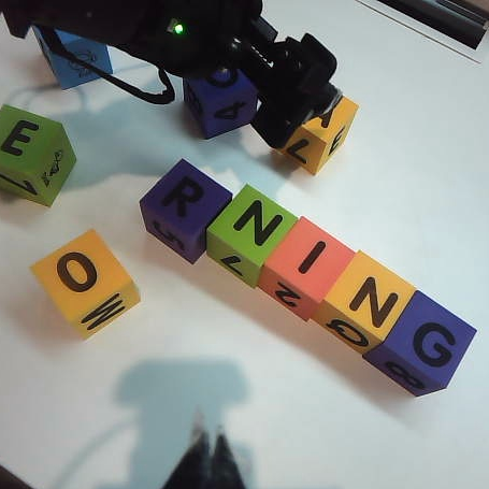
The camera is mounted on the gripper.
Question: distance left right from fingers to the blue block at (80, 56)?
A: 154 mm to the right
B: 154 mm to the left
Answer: B

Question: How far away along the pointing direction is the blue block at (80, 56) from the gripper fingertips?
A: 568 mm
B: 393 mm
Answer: B

